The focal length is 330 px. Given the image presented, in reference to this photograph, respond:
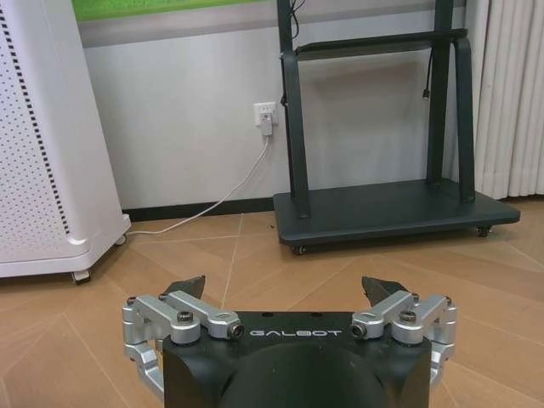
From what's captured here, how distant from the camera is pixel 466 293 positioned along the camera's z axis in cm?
75.0

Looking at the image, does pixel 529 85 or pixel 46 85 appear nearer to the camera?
pixel 46 85

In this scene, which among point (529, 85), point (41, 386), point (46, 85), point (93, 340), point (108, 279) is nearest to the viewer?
point (41, 386)

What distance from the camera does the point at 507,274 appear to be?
0.804 metres

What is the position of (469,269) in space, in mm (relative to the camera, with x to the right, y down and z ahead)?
(518, 160, 843)

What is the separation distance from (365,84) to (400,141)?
265mm

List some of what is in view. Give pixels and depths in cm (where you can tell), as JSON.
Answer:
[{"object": "white cord", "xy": [217, 204]}, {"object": "wall outlet", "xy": [265, 115], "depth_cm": 125.0}]

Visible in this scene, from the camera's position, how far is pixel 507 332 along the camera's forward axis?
0.627 meters

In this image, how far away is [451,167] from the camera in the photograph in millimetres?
1288

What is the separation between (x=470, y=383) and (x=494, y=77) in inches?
39.13

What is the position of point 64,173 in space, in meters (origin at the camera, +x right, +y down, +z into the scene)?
(-0.518, -0.084, 0.843)

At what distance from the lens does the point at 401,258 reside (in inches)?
36.43

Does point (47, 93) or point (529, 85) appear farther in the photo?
point (529, 85)

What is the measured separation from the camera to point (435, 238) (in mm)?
1016

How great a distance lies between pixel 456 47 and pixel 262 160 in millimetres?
744

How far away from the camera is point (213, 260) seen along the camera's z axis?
3.351ft

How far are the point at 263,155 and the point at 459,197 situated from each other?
0.714m

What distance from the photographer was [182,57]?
3.981 ft
